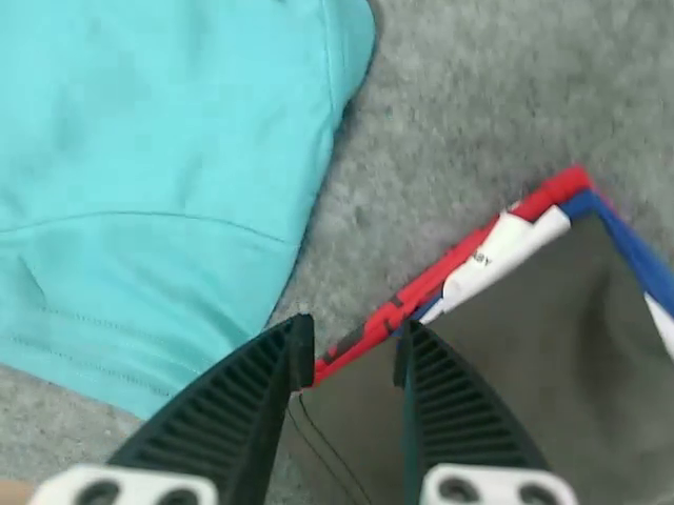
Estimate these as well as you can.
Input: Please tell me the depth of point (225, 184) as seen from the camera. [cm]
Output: 22.3
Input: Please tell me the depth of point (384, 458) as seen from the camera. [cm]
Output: 21.1
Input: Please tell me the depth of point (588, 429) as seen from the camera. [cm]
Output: 19.6
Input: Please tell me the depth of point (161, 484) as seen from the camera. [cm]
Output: 7.2
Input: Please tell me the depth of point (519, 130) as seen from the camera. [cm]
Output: 22.4
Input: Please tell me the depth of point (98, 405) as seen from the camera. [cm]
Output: 24.8
